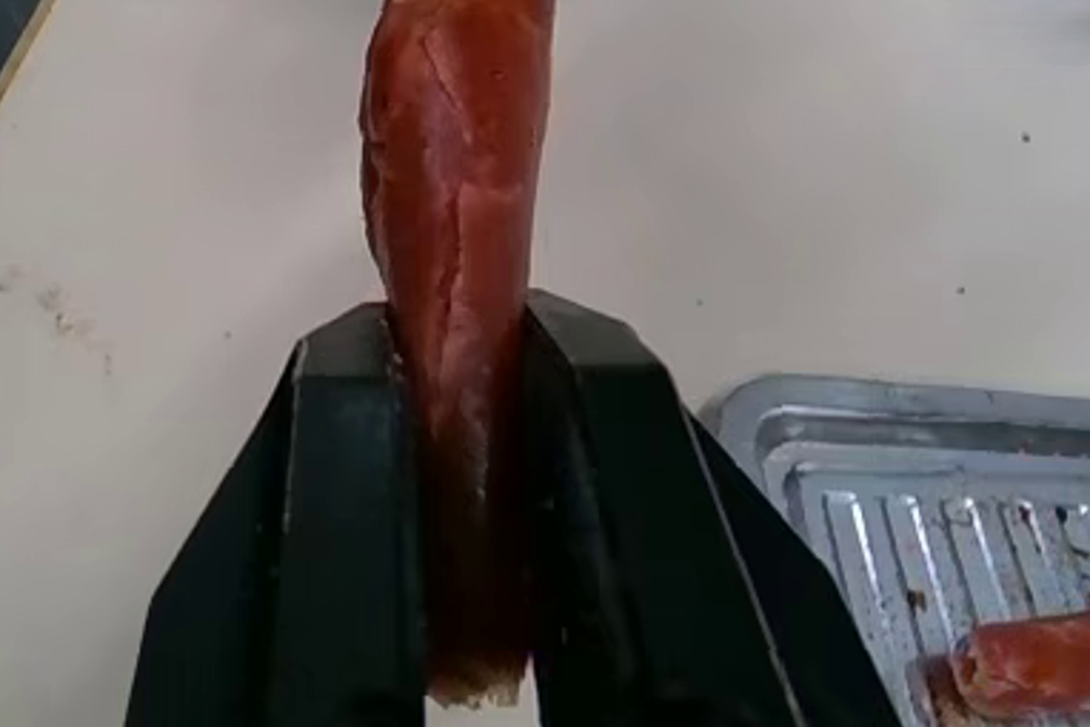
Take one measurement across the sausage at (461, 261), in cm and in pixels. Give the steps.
Physical span: about 1.2 cm
Edges: (374, 258), (528, 264)
Apparent span = sqrt((528 - 374)^2 + (264 - 258)^2) = 154 px
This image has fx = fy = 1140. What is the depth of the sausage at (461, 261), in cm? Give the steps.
Depth = focal length * physical span / apparent span = 1140 * 1.2 / 154 = 8.9 cm
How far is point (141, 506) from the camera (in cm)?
21.4
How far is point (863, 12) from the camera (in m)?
0.328
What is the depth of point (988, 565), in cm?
21.8
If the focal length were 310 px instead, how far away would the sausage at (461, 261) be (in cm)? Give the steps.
Depth = focal length * physical span / apparent span = 310 * 1.2 / 154 = 2.4 cm
